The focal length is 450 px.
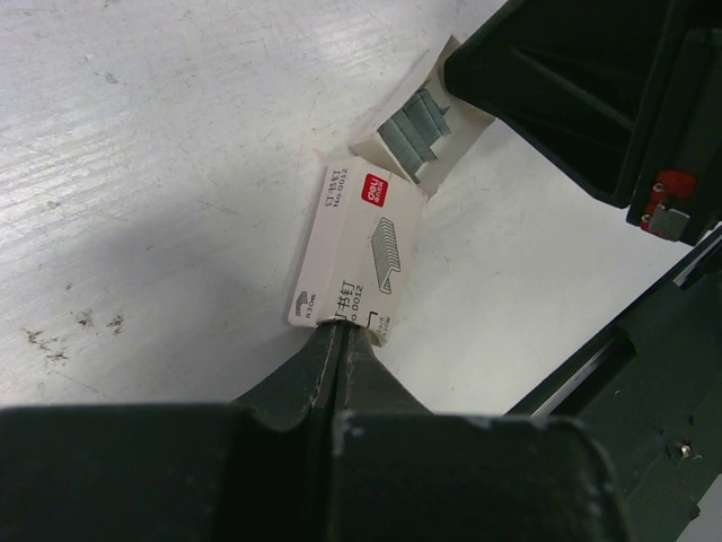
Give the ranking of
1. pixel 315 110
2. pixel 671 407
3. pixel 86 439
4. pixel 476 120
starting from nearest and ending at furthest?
pixel 86 439
pixel 315 110
pixel 476 120
pixel 671 407

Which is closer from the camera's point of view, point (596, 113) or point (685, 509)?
point (596, 113)

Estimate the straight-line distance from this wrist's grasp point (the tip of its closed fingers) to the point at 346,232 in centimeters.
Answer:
3.4

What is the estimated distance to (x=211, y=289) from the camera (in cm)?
13.3

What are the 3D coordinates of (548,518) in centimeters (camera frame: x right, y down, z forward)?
(1.3, 1.6, 3.0)

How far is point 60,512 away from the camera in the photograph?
29mm

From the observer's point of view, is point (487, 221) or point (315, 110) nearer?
point (315, 110)

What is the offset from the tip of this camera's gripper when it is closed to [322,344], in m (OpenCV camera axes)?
(-0.004, 0.000, -0.037)

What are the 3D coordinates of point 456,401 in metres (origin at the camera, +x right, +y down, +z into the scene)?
(0.040, 0.052, 0.182)

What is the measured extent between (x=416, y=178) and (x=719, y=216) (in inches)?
3.41

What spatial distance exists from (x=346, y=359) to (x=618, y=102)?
0.095 m

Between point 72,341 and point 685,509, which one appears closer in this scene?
point 72,341

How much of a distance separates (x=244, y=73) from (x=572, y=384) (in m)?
0.206

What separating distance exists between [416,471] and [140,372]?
0.116m

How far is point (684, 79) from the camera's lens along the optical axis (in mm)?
80

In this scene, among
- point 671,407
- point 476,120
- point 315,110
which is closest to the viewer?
point 315,110

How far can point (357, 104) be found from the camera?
15.0 centimetres

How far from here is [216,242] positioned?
13.2 cm

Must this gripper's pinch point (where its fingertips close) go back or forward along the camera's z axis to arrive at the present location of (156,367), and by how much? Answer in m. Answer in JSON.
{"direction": "back", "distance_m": 0.022}

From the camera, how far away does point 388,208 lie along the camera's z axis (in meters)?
0.142

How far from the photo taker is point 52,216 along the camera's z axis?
11.2cm

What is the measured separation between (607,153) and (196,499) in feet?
0.431

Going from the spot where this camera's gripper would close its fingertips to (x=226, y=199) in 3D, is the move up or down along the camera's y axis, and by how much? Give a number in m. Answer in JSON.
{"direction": "up", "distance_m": 0.040}

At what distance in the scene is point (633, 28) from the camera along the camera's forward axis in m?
0.101

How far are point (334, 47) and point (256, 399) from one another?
0.117 metres

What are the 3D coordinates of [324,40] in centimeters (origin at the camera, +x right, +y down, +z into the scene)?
(-1.1, -7.6, 14.3)

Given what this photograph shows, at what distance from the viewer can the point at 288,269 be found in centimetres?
14.3
